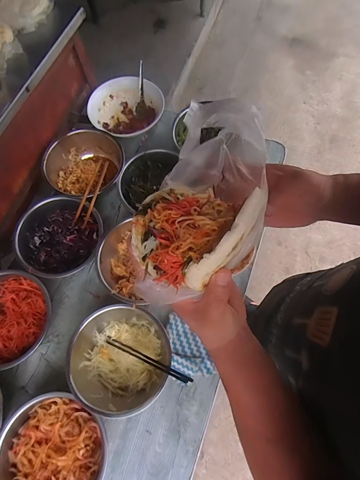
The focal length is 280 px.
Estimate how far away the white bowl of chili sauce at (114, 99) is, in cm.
85.2
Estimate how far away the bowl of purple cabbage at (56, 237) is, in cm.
69.9
